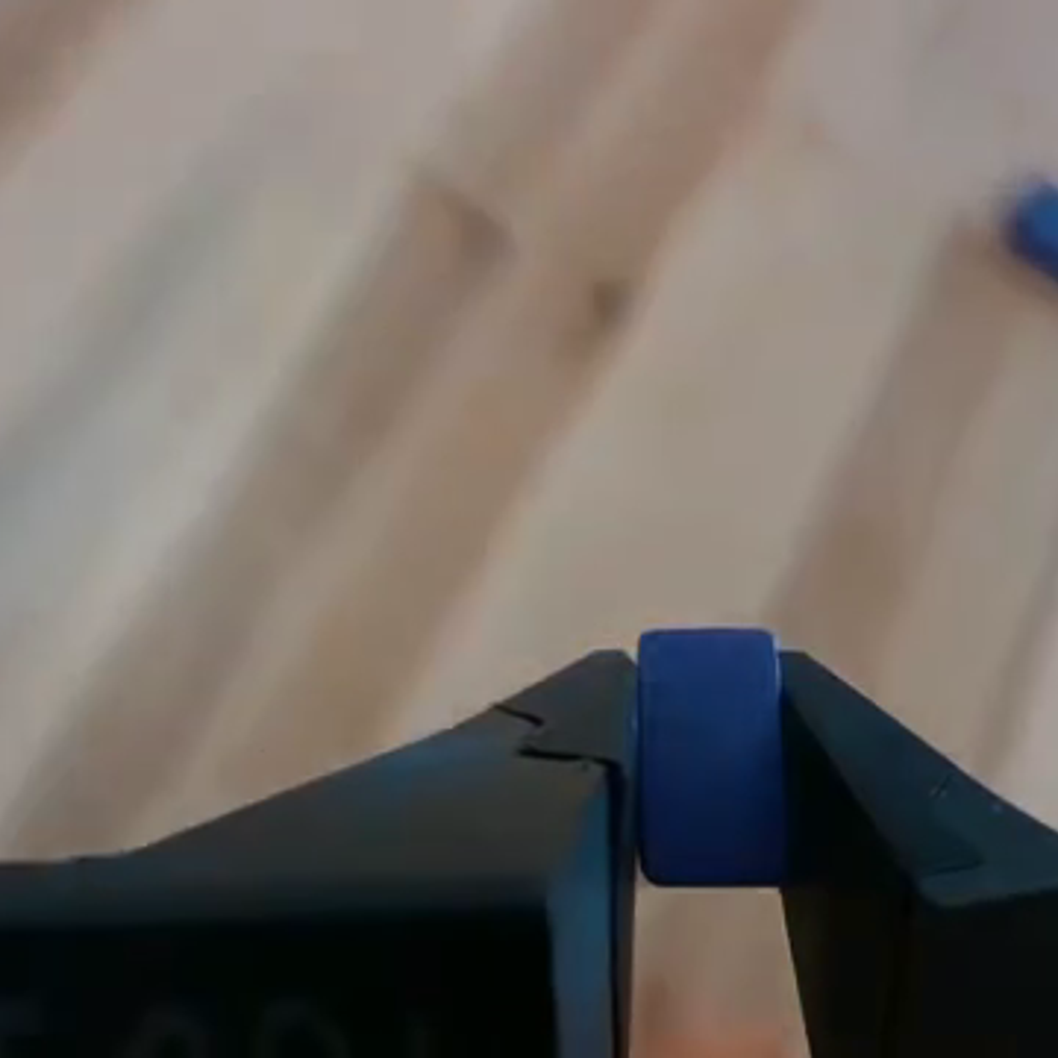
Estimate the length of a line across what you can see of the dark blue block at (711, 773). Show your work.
Real span ≈ 2.5 cm
Edges: (709, 630), (713, 886)
Span in the image = √((713 - 709)² + (886 - 630)²) = 256 px
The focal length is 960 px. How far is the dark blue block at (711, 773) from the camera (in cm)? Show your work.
Depth = focal length × real span / span in the image = 960 × 2.5 / 256 = 9.4 cm
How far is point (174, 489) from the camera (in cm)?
26.2
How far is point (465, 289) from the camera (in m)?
0.299
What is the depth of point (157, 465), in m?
0.262
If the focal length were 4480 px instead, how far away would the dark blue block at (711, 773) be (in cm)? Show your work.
Depth = focal length × real span / span in the image = 4480 × 2.5 / 256 = 43.8 cm
